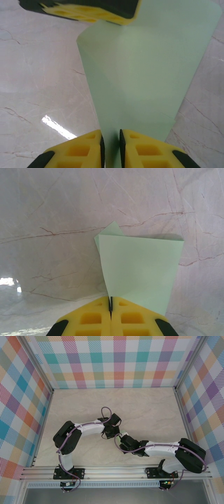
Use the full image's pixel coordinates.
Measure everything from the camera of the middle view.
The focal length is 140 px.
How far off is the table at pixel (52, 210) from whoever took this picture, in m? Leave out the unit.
0.075

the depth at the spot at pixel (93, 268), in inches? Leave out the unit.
3.8

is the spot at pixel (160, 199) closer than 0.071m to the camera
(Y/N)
N

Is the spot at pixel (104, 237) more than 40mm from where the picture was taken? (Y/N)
Y

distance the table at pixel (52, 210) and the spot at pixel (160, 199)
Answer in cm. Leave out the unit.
7.2

